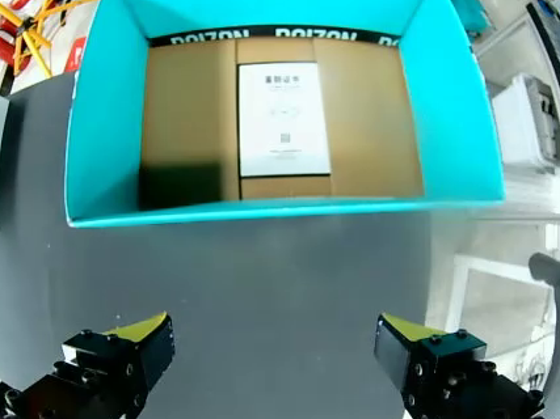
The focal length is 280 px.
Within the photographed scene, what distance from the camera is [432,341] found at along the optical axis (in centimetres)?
7.4

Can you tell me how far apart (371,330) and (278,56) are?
40.8 centimetres

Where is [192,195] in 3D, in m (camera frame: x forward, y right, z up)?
(0.342, -0.112, 0.018)

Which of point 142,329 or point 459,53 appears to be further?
point 459,53

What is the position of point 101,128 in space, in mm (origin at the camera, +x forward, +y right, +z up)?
(241, -188, 88)

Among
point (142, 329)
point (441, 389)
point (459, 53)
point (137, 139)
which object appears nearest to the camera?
point (441, 389)

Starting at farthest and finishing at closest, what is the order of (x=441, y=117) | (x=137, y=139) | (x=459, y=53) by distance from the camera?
(x=137, y=139), (x=441, y=117), (x=459, y=53)

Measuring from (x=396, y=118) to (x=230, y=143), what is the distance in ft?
0.760

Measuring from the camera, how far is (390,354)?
3.76 inches

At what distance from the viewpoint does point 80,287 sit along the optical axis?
0.337 m

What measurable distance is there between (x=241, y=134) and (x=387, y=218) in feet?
0.727

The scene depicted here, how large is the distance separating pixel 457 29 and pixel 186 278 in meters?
0.453

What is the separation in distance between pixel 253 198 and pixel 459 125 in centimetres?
26.4

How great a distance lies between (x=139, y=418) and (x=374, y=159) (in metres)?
0.561

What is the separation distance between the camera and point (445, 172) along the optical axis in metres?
0.294

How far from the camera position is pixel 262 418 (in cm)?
33.6

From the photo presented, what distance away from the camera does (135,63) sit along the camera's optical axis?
307 millimetres

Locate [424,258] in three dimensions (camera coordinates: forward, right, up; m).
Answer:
(0.352, 0.206, -0.068)

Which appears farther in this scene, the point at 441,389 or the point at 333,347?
the point at 333,347

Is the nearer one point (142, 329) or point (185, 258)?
point (142, 329)

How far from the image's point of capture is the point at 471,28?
13.30 inches

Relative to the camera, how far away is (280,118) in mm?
351

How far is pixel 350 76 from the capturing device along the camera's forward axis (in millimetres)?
352
